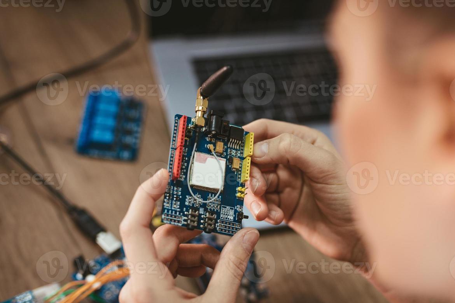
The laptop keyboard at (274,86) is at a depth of five hundred eighty millimetres.
